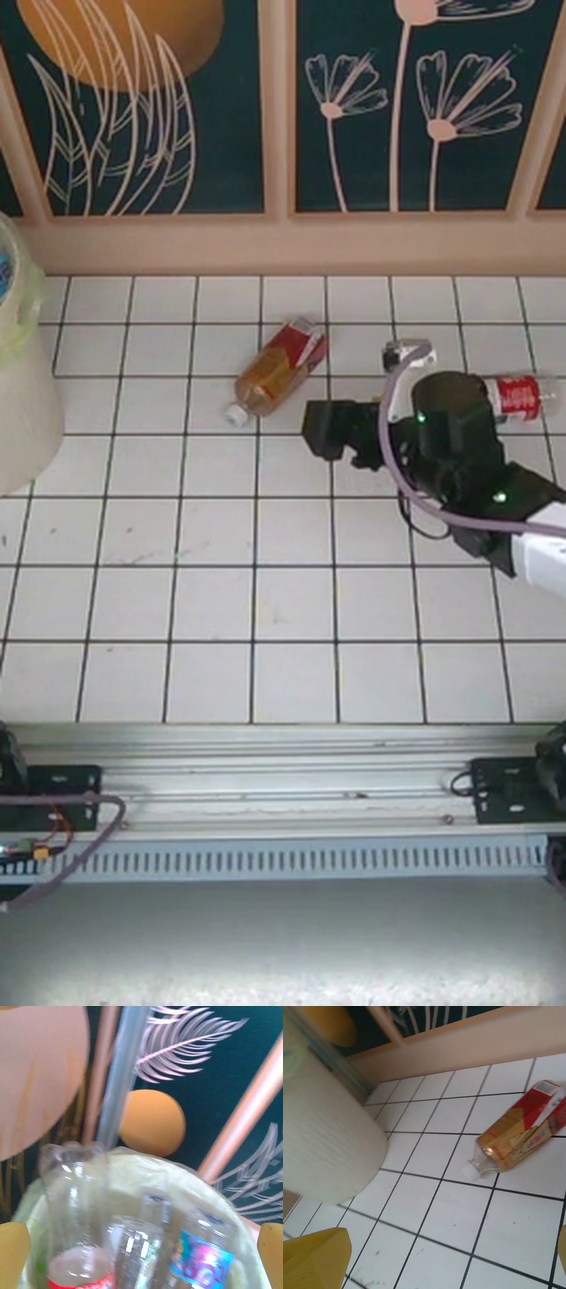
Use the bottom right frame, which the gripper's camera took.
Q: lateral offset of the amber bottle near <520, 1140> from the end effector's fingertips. right 9.5 cm
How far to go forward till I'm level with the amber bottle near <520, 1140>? about 22.6 cm
